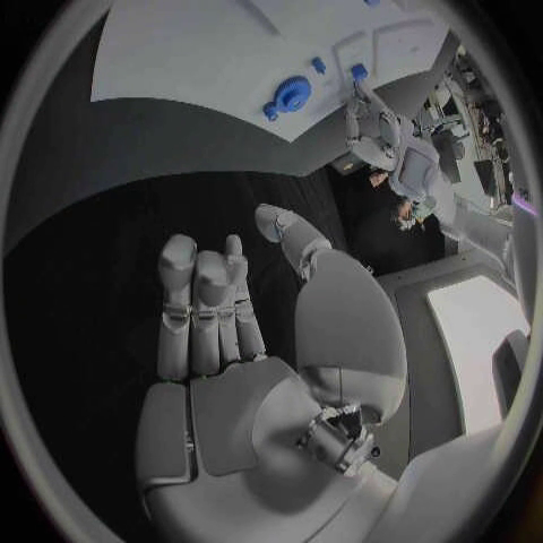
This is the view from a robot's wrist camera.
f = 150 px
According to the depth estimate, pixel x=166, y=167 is 20.2 centimetres from the camera.
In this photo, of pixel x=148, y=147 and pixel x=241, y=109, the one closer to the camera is pixel x=148, y=147.
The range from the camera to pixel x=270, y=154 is 36.6 centimetres.
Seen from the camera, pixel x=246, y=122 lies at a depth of 21.4 centimetres.
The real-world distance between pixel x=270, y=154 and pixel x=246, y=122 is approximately 16.6 centimetres.
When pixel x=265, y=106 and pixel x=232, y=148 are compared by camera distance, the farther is pixel x=232, y=148.
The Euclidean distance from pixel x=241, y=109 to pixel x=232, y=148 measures 9.8 centimetres.
